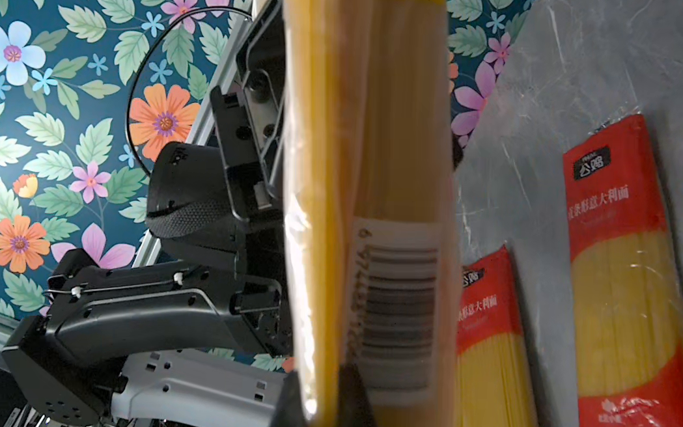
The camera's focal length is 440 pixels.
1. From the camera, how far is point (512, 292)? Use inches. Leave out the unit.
19.2
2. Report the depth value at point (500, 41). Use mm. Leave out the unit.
731
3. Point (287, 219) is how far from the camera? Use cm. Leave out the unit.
8.5
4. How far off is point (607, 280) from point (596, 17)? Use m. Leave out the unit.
0.318
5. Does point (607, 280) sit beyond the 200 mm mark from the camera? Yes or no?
Yes.
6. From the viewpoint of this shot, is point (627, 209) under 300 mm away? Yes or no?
No.
